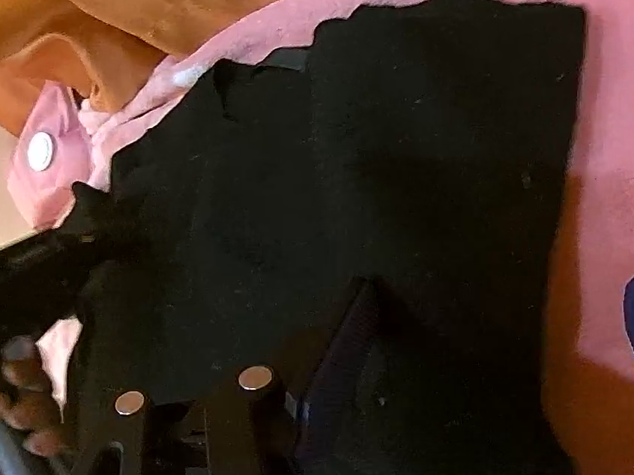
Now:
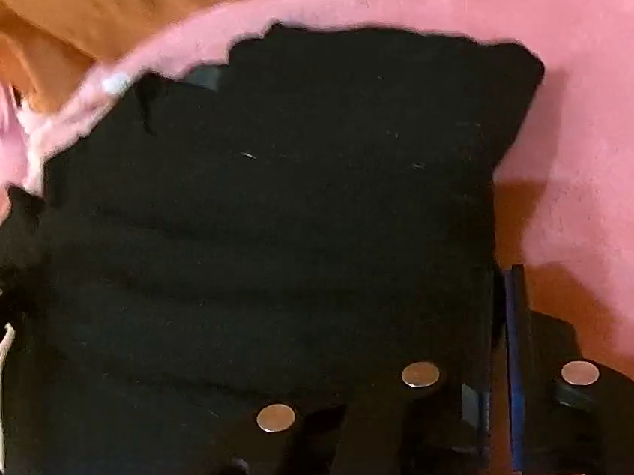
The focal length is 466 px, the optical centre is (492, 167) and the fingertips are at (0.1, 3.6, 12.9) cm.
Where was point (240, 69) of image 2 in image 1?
[326, 49]
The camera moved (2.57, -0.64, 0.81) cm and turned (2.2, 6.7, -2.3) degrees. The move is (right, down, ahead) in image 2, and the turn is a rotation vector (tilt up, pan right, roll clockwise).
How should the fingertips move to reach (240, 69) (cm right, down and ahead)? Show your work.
Same point in image 1: (326, 49)
Lens distortion: too large to triangulate
Depth by eye ≈ 22.5 cm
Right of the camera ≈ -13.8 cm
Down from the camera ≈ -5.4 cm
From the fingertips = (right, down, depth) - fingertips = (-13.8, -5.4, 22.5) - (0.1, 3.6, 12.9) = (-13.9, -9.0, 9.6) cm
Would closing now pinch that exact spot? no
